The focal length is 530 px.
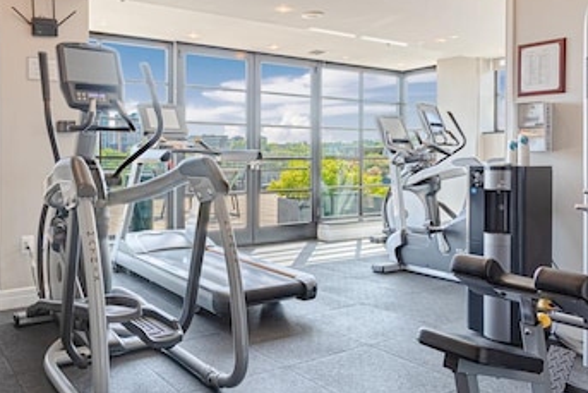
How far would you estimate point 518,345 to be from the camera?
3882 mm

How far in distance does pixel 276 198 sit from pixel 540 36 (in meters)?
4.54

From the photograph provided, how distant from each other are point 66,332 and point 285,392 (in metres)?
1.26

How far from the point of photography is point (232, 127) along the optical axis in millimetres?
7395

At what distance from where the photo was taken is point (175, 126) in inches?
190

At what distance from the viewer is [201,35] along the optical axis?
6346 mm

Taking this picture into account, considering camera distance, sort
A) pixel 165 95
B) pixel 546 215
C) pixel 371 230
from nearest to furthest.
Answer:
pixel 546 215, pixel 165 95, pixel 371 230

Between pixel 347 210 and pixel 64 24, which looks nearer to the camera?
pixel 64 24

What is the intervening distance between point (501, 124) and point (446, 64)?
1.20 meters

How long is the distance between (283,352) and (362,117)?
6180 mm

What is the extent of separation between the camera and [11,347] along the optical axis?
3383mm

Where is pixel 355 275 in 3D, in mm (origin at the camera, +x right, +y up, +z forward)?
(618, -829, 5900)

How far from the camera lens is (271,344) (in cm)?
372

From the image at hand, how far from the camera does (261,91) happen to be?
7680mm

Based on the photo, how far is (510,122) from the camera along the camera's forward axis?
429cm

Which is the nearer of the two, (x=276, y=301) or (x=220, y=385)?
(x=220, y=385)

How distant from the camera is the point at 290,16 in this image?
215 inches

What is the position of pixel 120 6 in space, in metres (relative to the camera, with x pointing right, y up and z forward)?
(-1.71, 1.89, 4.90)

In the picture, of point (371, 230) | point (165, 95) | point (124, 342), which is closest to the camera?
point (124, 342)

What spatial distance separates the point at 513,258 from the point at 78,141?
2.98 meters

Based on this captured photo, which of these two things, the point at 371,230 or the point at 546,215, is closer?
the point at 546,215

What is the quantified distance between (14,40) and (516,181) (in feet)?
12.9

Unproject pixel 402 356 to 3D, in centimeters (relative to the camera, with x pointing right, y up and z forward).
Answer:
(66, -102, 364)
